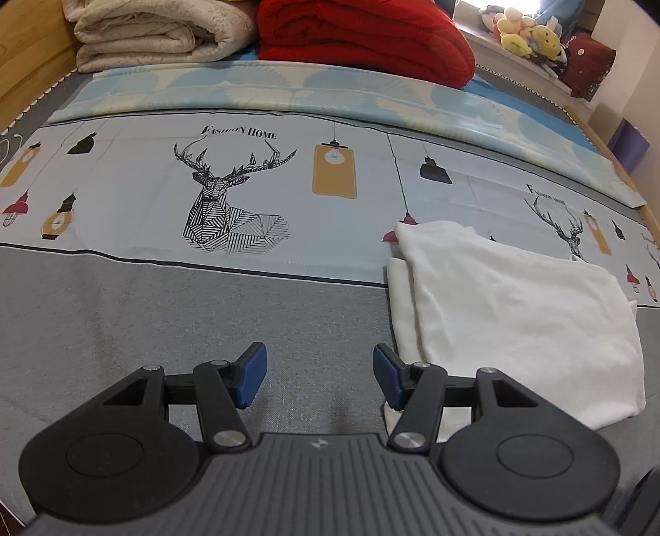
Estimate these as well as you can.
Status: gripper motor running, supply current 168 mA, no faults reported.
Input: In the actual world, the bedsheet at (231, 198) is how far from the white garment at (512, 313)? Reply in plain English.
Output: The actual distance between the bedsheet at (231, 198) and the white garment at (512, 313) is close to 35.8 centimetres.
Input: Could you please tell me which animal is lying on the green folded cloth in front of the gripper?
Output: The folded cloth in front of the gripper is actually white, and no animal is lying on it.
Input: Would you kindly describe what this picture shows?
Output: A black two-armed gripper with blue tips faces a folded white cloth on a grey bed covering with a deer-and-lamp patterned band, with folded bedding and plush toys in the background.
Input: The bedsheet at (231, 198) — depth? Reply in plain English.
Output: The camera depth at the bedsheet at (231, 198) is 34.5 centimetres.
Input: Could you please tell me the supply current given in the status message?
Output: 168 mA.
